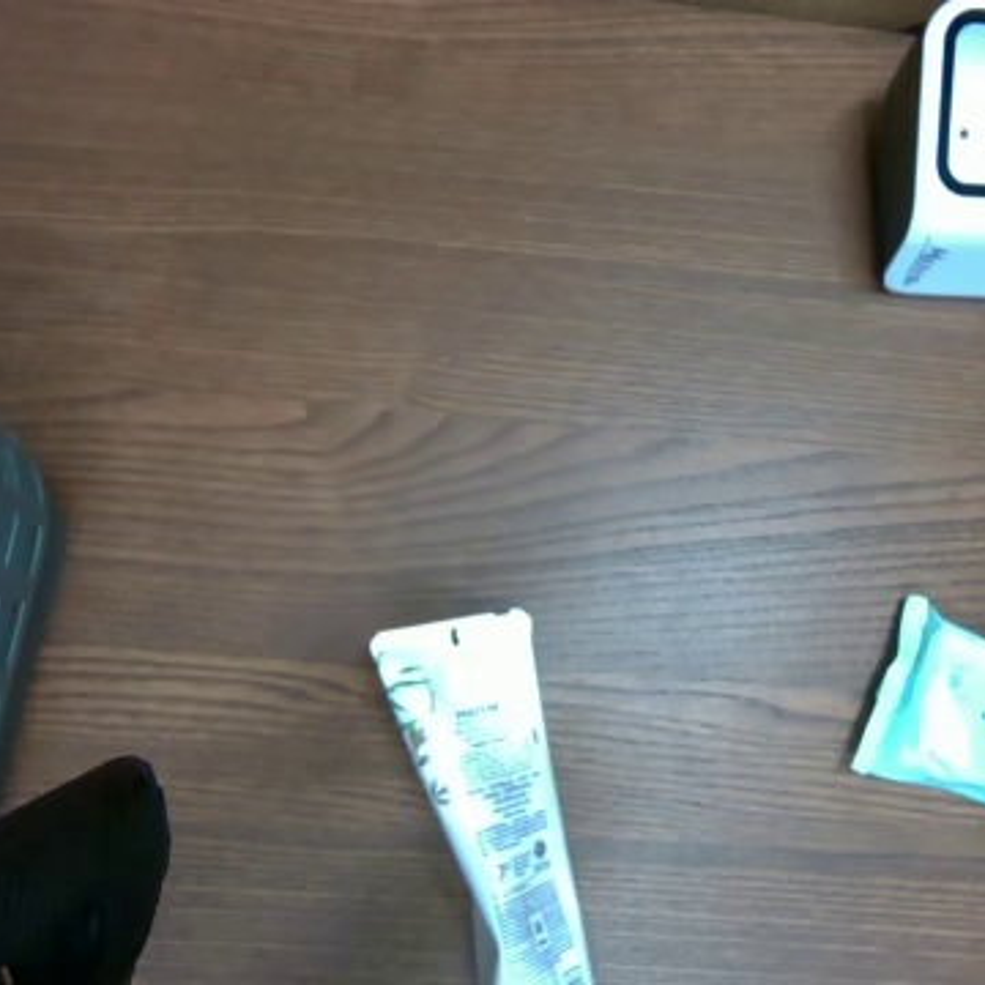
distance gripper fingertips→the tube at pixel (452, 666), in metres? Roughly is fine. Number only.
0.30

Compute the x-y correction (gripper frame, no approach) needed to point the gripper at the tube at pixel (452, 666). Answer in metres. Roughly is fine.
left: 0.07; down: 0.16

